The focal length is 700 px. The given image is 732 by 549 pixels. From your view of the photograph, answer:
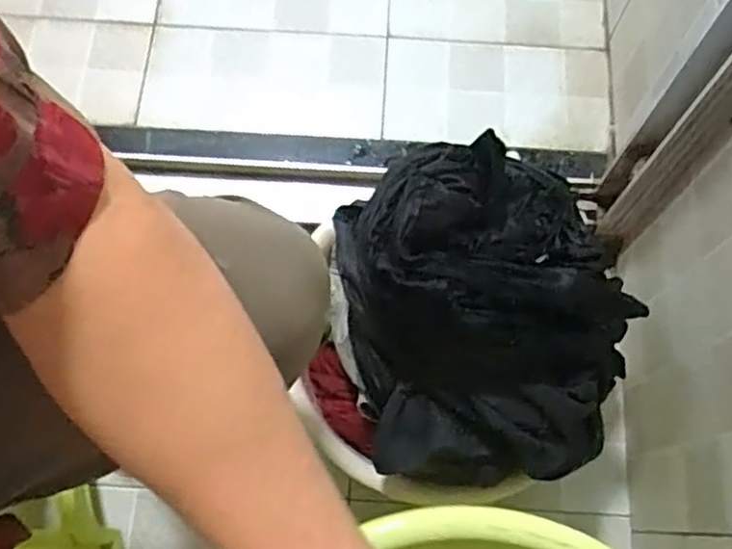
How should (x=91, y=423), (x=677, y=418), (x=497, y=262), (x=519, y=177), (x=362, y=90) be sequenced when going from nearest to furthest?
(x=91, y=423)
(x=497, y=262)
(x=519, y=177)
(x=677, y=418)
(x=362, y=90)

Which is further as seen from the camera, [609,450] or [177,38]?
[177,38]

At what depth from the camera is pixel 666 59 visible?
773mm

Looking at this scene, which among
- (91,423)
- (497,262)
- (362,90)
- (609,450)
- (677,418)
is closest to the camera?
(91,423)

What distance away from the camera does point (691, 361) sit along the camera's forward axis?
0.64m

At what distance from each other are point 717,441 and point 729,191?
0.669ft

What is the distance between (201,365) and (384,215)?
0.885ft

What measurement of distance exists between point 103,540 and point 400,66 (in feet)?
2.08

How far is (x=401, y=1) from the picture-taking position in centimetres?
90.5

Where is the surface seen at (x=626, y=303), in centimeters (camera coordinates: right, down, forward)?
(21.6, 2.4, 58.2)

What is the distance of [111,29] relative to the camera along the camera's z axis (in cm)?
89.2

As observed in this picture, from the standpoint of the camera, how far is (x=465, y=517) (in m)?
0.44

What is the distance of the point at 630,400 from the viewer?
737mm

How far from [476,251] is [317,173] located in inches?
13.36

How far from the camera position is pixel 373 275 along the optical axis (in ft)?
1.69

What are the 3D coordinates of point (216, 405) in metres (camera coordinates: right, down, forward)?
(-0.058, 0.050, 0.272)

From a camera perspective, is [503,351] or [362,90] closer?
[503,351]

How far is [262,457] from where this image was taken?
27.3 cm

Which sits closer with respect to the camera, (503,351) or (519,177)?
(503,351)

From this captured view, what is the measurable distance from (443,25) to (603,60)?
209mm

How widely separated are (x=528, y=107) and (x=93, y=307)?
0.70m

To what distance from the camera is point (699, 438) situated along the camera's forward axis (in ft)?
1.93

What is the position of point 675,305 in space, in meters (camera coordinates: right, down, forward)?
(0.299, 0.030, 0.675)
